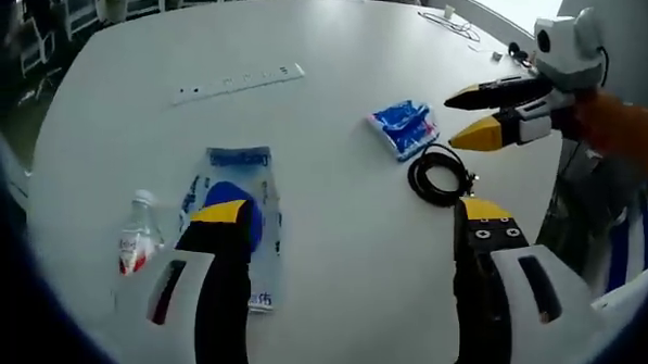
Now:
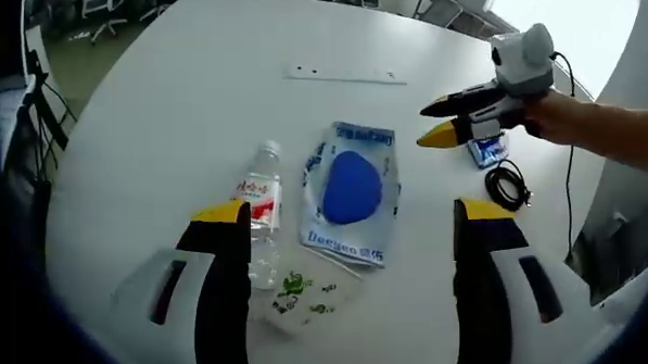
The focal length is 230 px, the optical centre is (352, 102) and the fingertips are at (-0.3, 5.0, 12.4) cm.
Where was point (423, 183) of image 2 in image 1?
[318, 200]
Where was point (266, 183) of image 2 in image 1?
[135, 238]
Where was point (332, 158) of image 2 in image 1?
[206, 193]
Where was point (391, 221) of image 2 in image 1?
[275, 258]
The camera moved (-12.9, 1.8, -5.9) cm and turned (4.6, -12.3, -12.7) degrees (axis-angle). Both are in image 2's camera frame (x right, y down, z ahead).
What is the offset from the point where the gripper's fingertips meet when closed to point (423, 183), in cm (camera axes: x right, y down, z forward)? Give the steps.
In image 1: (318, 200)
Lens distortion: too large to triangulate
Depth by eye: about 33.5 cm
Right of the camera: about 11.3 cm
Down from the camera: about 12.7 cm
From the fingertips = (right, down, depth) - fingertips = (11.3, 12.7, 33.5) - (-0.3, 5.0, 12.4) = (11.6, 7.7, 21.1) cm
Between the fingers? no
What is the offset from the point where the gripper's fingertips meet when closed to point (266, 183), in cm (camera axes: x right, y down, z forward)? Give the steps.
In image 1: (135, 238)
Lens distortion: too large to triangulate
Depth by eye: about 21.4 cm
Right of the camera: about -8.9 cm
Down from the camera: about 8.2 cm
From the fingertips = (right, down, depth) - fingertips = (-8.9, 8.2, 21.4) - (-0.3, 5.0, 12.4) = (-8.6, 3.2, 9.0) cm
Between the fingers? no
